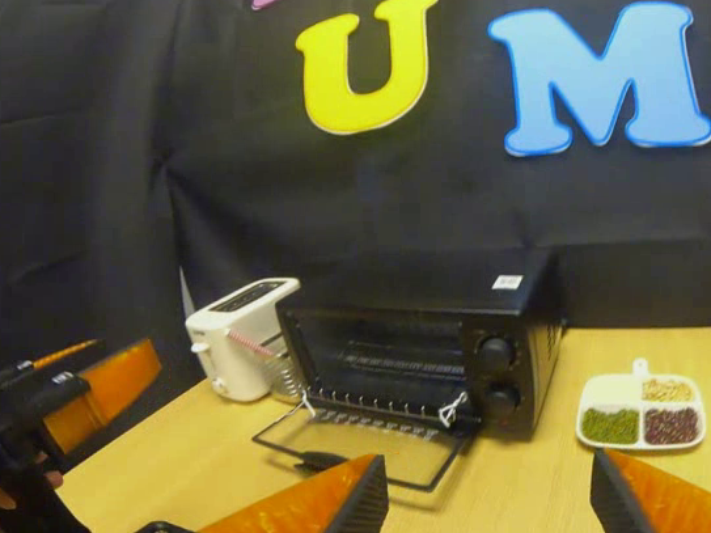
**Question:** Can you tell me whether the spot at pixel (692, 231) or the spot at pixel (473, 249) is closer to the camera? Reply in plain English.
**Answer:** Out of the spot at pixel (692, 231) and the spot at pixel (473, 249), closest to the camera is the spot at pixel (692, 231).

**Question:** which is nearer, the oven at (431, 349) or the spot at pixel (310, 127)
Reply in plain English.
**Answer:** Between the oven at (431, 349) and the spot at pixel (310, 127), the one more in the foreground is the oven at (431, 349).

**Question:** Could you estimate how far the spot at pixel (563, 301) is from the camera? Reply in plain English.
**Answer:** The image puts the spot at pixel (563, 301) at a depth of 0.648 m.

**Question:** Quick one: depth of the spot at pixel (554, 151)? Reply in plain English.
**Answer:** From the lens, the spot at pixel (554, 151) is about 0.590 m away.

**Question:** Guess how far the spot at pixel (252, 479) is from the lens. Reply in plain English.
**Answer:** The image puts the spot at pixel (252, 479) at a depth of 0.470 m.

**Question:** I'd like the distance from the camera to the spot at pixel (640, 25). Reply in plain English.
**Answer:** Along the camera's viewing axis, the spot at pixel (640, 25) is 0.448 m out.

